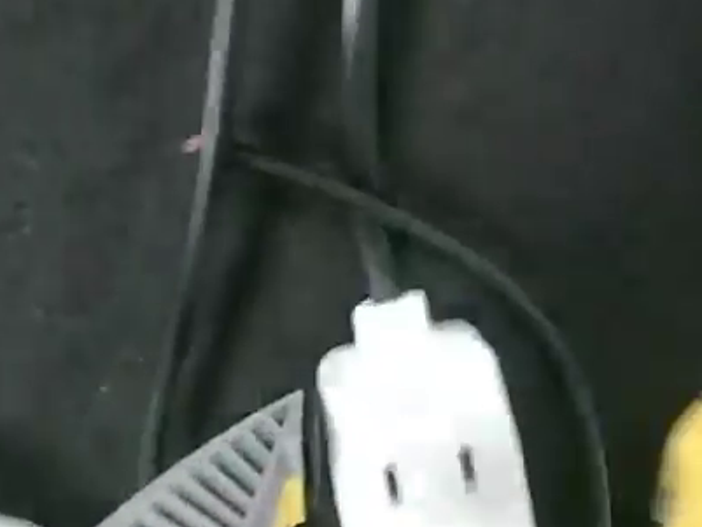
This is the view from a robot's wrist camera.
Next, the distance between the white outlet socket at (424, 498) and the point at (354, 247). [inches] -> 1.6
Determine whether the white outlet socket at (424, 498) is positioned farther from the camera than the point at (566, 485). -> no
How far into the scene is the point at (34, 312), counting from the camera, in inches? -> 4.9
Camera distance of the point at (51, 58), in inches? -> 4.5
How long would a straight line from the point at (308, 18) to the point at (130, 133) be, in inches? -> 1.2
